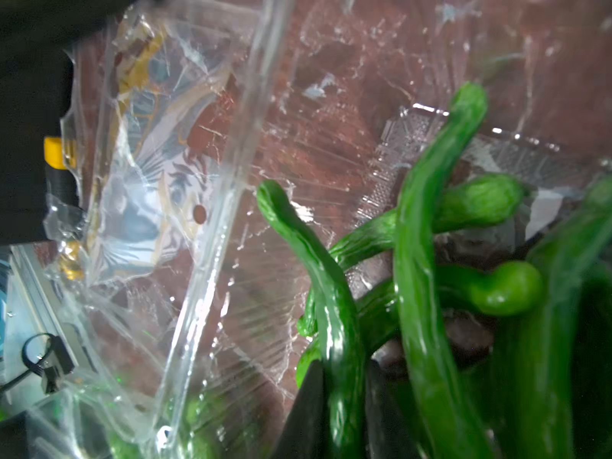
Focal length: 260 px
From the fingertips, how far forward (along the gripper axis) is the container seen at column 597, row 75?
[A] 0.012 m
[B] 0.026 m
B
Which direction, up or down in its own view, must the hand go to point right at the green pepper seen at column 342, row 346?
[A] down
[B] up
B
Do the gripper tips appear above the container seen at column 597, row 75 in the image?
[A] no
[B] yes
A
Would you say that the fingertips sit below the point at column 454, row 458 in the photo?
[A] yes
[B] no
B
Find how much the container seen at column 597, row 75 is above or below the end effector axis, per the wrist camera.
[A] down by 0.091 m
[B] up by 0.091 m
B
